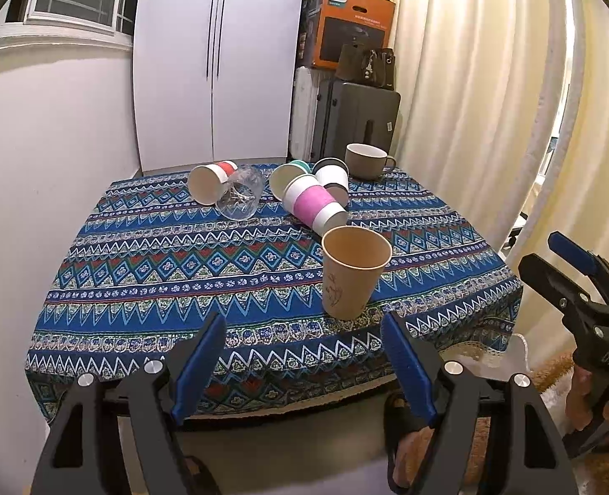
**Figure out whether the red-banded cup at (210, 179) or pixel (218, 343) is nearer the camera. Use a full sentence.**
Measured from the camera, the closer of pixel (218, 343) and the red-banded cup at (210, 179) is pixel (218, 343).

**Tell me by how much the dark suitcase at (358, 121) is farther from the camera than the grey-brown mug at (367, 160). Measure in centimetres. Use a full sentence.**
Measured from the camera, the dark suitcase at (358, 121) sits behind the grey-brown mug at (367, 160) by 60.1 centimeters.

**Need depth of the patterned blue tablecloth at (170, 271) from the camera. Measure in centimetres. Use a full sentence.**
The patterned blue tablecloth at (170, 271) sits 31.0 centimeters from the camera.

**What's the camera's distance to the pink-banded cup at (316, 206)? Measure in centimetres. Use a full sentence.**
As far as I can tell, the pink-banded cup at (316, 206) is 37.4 centimeters from the camera.

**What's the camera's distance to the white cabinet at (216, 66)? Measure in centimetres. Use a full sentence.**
The depth at the white cabinet at (216, 66) is 117.9 centimeters.

